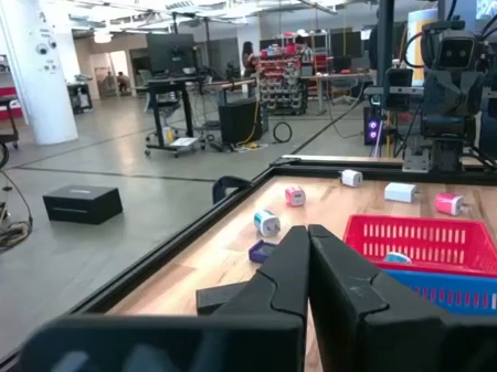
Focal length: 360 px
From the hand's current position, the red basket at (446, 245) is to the right.
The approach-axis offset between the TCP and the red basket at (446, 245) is 27.9 centimeters.
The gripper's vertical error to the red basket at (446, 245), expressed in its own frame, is 16.9 centimeters down.
